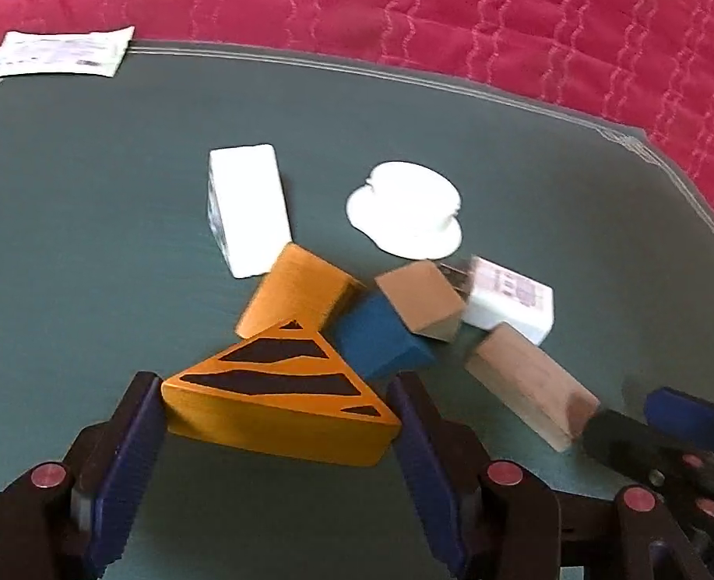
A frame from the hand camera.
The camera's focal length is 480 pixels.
Distance from camera to the point at [426, 59]: does it exceed 1 m?

Nope

How do the point at [40, 251] and the point at [645, 141] compare, which is closer to the camera?

The point at [40, 251]

So is the point at [558, 87] further from the camera than 1 m, would you say?

Nope

Tell me how far into the scene the point at [96, 253] sits, measured from the camera. In metres, please. Roughly is fine.

0.20 m

